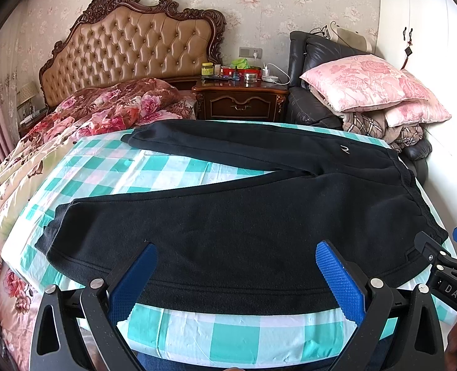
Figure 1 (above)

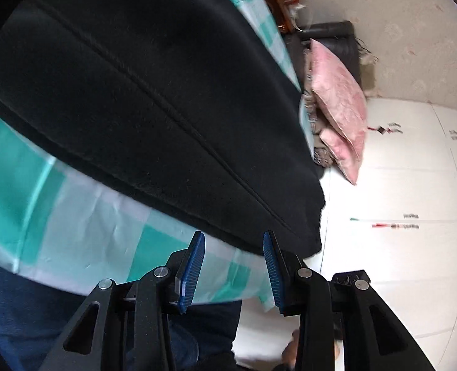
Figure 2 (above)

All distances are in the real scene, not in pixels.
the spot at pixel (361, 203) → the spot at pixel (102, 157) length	1.377 meters
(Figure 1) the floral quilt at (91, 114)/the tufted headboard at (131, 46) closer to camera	the floral quilt
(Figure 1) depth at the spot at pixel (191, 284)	0.227 meters
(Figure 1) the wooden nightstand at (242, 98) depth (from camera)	1.061 meters
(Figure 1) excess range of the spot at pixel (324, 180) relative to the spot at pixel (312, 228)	0.061 meters
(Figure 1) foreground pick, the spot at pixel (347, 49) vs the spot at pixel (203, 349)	the spot at pixel (203, 349)
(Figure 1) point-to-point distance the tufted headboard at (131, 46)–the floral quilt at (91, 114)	0.698 meters
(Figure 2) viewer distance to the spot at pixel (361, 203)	1.066 meters
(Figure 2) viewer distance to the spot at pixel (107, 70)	0.083 meters
